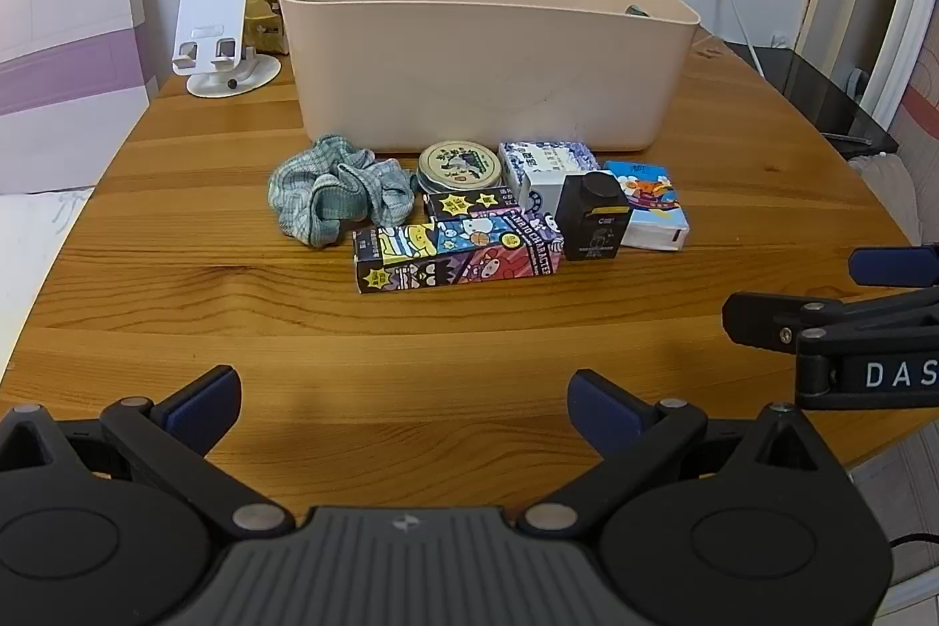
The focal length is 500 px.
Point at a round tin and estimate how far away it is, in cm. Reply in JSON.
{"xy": [459, 165], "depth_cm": 30.5}
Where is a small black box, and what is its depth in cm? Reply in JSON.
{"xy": [595, 218], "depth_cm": 25.5}
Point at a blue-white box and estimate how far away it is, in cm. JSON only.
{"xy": [545, 165], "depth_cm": 30.4}
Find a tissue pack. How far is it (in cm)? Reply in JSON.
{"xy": [651, 203], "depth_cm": 28.1}
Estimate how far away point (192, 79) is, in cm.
43.8
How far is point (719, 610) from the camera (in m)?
0.036
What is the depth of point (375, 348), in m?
0.237
